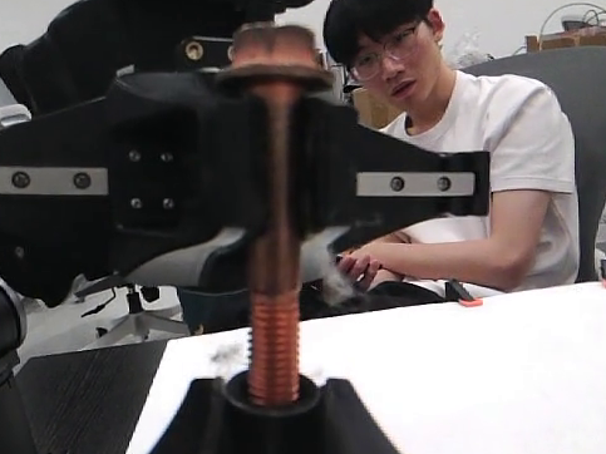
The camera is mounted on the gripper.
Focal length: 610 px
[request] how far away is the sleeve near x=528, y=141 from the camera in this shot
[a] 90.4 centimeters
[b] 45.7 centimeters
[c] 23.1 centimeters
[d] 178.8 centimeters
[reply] [a] 90.4 centimeters
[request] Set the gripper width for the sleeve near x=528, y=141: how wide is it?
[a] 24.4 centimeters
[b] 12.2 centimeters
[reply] [b] 12.2 centimeters
